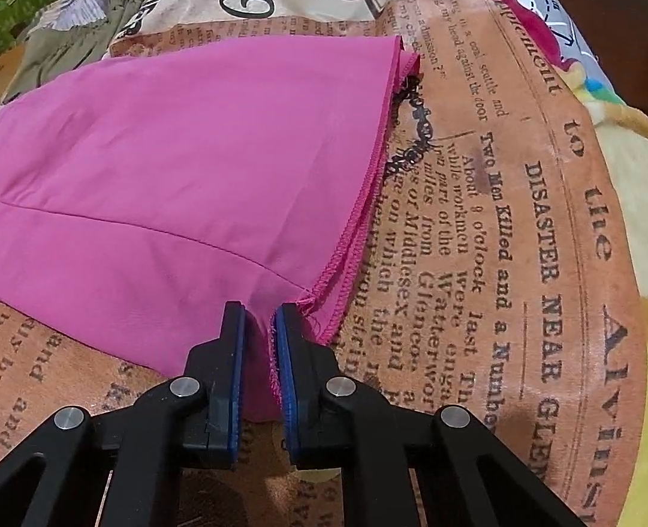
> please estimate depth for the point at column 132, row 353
12.7 centimeters
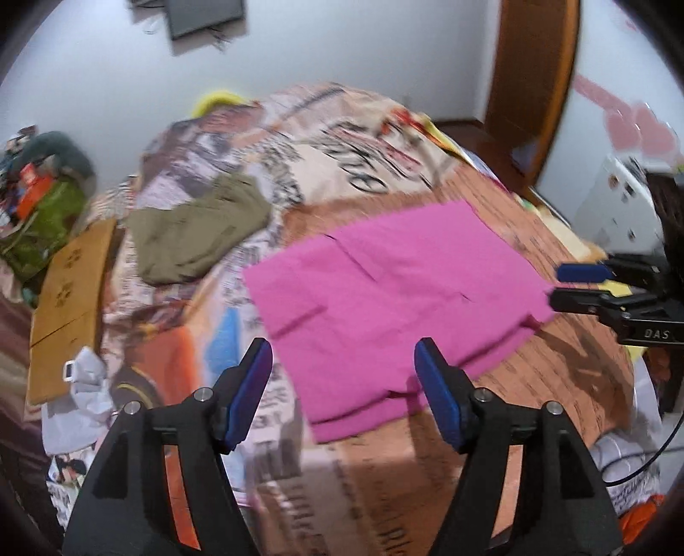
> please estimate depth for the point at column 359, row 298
21.5 centimeters
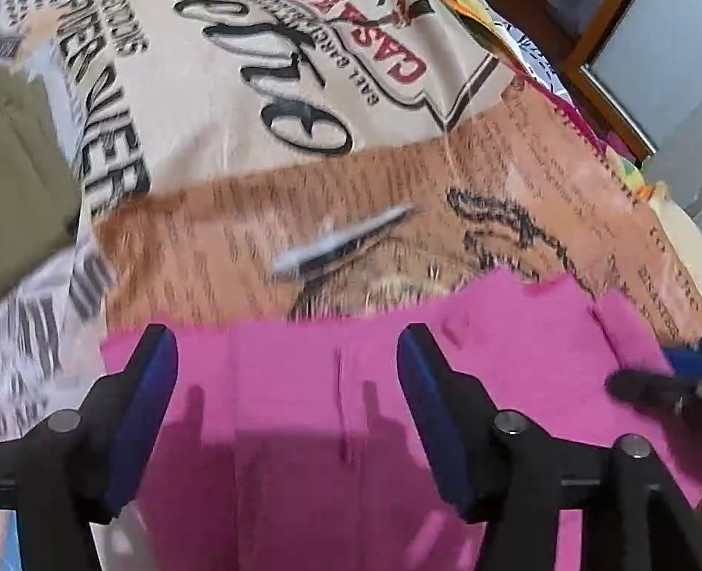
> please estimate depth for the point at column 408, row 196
33.1 centimeters
